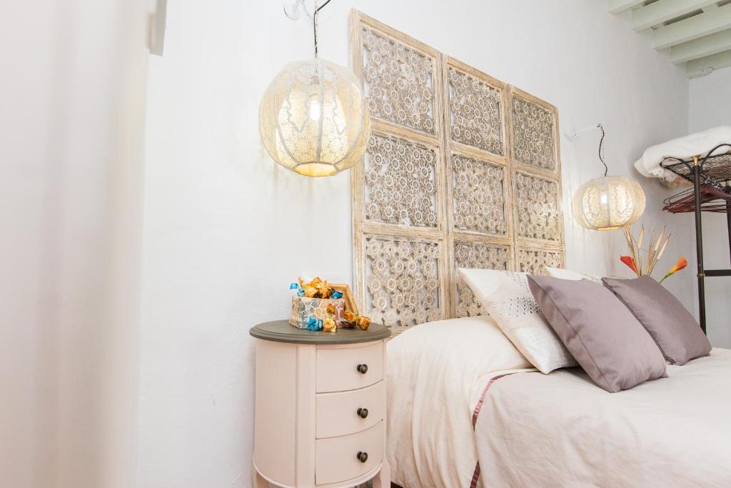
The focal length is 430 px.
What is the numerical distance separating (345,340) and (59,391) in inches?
36.3

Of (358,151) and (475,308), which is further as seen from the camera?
(475,308)

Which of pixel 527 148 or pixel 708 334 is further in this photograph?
pixel 708 334

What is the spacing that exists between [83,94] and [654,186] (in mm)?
4467

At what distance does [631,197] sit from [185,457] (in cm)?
274

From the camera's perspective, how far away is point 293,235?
1.63 meters

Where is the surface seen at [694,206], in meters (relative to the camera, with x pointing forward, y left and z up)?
(3.46, -2.63, 0.30)

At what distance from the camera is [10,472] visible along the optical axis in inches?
8.7

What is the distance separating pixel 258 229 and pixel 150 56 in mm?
627

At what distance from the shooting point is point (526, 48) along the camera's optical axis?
2.76 meters

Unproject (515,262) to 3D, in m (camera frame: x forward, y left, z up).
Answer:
(2.43, -0.84, -0.10)

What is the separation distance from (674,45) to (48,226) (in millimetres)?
5307

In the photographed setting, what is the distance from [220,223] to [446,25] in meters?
1.63

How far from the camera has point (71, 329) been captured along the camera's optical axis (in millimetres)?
314

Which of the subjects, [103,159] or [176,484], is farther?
[176,484]

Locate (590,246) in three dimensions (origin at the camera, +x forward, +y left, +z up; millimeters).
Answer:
(3082, -1606, -15)

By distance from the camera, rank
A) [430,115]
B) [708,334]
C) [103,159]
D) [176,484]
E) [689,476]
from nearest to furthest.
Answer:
[103,159] < [689,476] < [176,484] < [430,115] < [708,334]

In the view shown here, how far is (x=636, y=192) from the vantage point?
2711 millimetres

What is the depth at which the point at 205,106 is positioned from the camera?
1.45 meters

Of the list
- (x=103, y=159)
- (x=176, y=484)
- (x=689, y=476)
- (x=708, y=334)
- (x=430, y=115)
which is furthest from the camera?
(x=708, y=334)

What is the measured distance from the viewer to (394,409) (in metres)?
1.59

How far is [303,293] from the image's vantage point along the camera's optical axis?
1.41 m

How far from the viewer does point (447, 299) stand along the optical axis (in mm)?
2053
